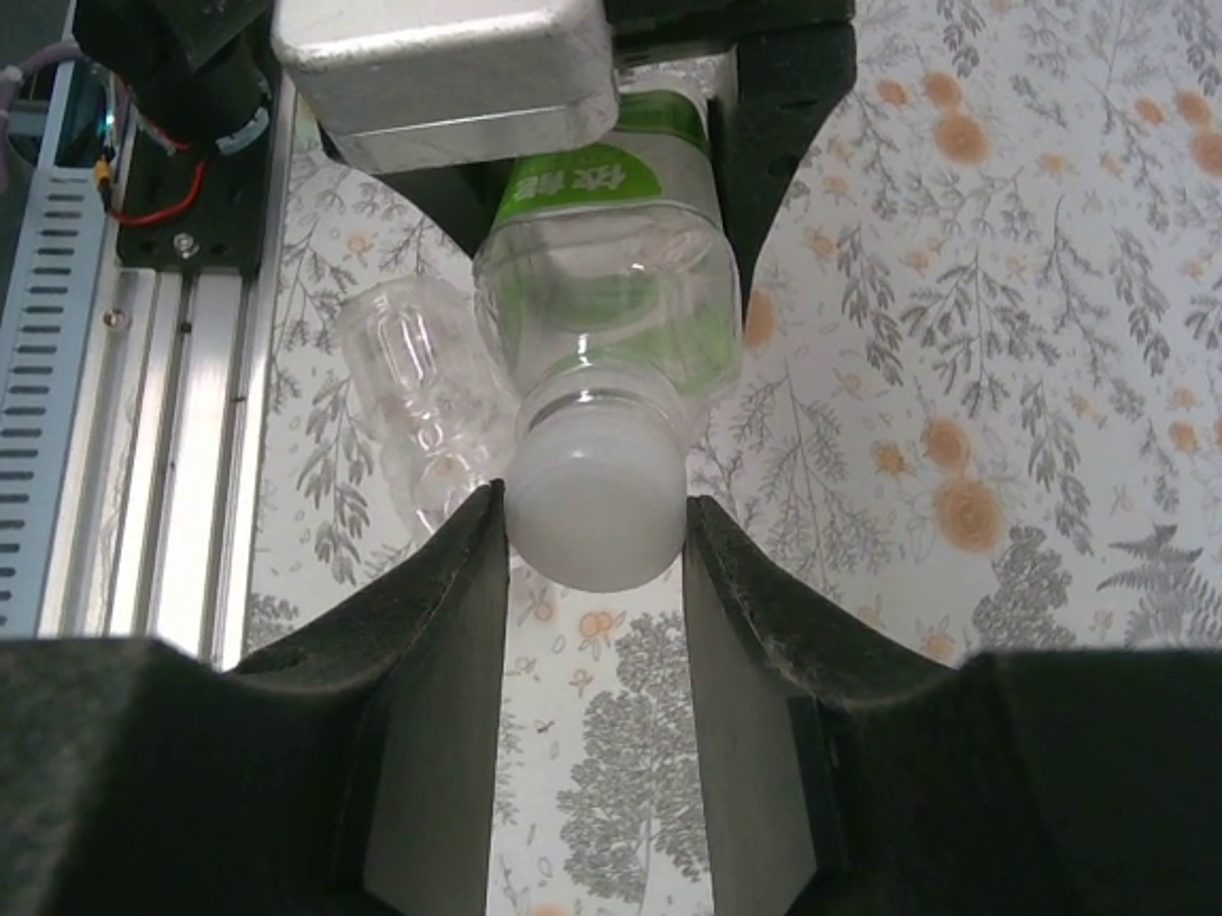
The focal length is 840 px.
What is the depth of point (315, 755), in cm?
5.0
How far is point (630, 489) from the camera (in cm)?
13.8
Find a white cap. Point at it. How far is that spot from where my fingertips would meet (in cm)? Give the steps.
Where the fingertips would meet: at (600, 512), depth ≈ 14.9 cm
White cap: at (598, 472), depth ≈ 13.7 cm
Forward = object depth - fingertip depth = 13.7 - 14.9 = -1.2 cm
Right of the fingertips ≈ 0.0 cm
Down from the fingertips ≈ -0.8 cm
Distance = √(forward² + right² + down²) = √((-1.2)² + 0.0² + (-0.8)²) = 1.4 cm
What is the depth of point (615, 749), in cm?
39.5
